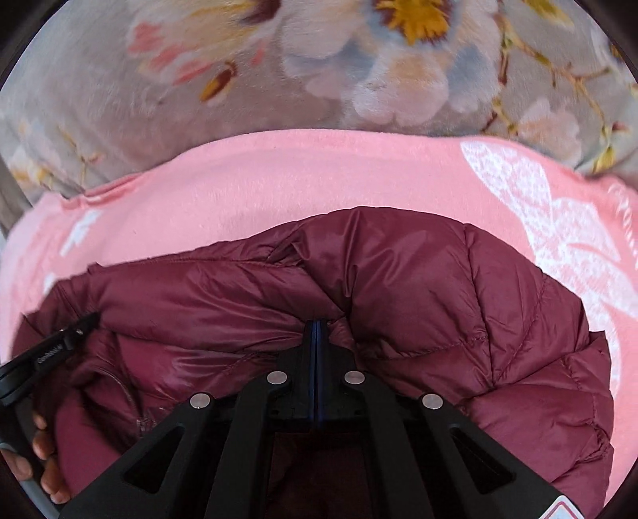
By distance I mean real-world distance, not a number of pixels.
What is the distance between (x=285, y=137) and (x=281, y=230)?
0.524 feet

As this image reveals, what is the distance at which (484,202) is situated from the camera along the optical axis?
163 mm

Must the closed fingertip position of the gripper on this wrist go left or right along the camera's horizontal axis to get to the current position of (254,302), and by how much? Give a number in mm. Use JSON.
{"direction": "left", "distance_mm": 32}

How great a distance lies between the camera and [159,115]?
19.4 cm

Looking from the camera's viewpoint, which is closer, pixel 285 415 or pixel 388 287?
pixel 285 415

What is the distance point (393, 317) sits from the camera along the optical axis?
0.314 feet

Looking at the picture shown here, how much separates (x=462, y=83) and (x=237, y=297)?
0.273m

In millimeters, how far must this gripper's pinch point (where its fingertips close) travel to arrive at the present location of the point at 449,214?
119

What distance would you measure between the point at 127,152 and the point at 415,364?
393 mm

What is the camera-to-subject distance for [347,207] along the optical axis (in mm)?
161

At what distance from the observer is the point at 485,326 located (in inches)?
3.42

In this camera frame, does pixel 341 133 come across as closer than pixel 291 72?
No

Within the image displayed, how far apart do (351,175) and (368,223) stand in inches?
3.46

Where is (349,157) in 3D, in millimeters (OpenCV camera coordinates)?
(25, -97, 200)

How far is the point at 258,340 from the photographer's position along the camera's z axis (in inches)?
4.27

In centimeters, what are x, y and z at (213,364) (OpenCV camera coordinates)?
(-5.4, 4.8, 10.8)

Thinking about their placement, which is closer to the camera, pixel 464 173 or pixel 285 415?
pixel 285 415

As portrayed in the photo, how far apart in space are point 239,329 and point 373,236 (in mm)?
74

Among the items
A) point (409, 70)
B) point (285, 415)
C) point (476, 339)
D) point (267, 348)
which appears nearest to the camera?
point (285, 415)

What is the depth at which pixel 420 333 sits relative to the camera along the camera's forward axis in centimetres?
9.2

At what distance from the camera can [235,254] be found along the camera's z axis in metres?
0.122

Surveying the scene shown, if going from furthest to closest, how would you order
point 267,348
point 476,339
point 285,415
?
point 267,348 > point 476,339 > point 285,415

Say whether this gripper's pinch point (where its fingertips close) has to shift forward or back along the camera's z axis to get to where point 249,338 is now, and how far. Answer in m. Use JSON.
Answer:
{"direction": "back", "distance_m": 0.021}

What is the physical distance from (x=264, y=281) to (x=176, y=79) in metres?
0.231

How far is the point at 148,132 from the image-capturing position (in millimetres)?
213

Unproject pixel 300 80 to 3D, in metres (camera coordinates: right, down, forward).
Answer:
(-0.020, -0.180, 0.186)

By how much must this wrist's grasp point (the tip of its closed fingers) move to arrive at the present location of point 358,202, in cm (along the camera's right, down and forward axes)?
(2.5, -8.2, 3.4)
